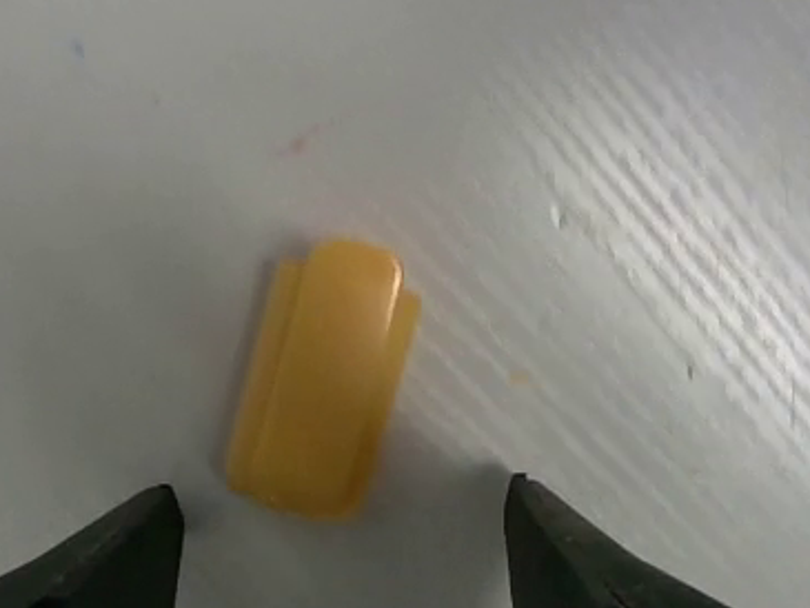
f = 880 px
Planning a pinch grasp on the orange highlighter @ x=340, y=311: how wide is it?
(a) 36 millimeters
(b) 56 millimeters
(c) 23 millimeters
(c) 23 millimeters

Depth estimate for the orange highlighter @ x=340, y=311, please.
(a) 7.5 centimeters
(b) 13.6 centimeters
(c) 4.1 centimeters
(b) 13.6 centimeters

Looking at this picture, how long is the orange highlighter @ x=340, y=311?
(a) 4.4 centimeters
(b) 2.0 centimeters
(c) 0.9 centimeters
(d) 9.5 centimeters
(a) 4.4 centimeters

